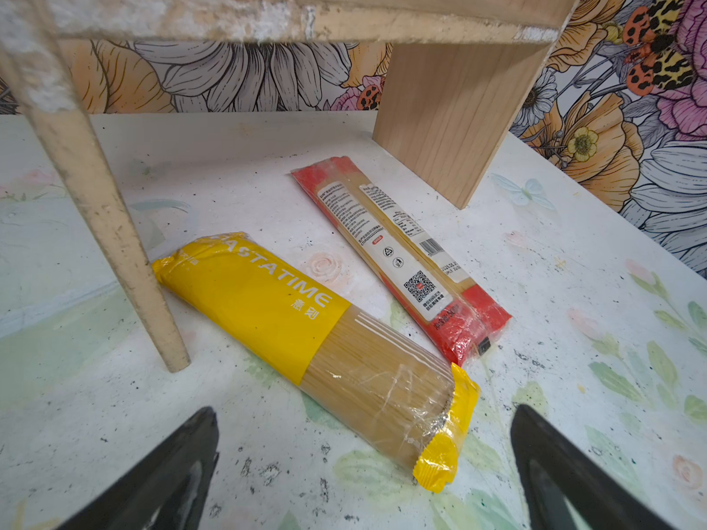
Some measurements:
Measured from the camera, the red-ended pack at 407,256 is 30.7 cm away.
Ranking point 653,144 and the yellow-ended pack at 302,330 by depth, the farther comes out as point 653,144.
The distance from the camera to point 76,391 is 21.0 cm.
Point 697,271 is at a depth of 48.9 cm.
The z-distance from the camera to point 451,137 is 39.6 cm.
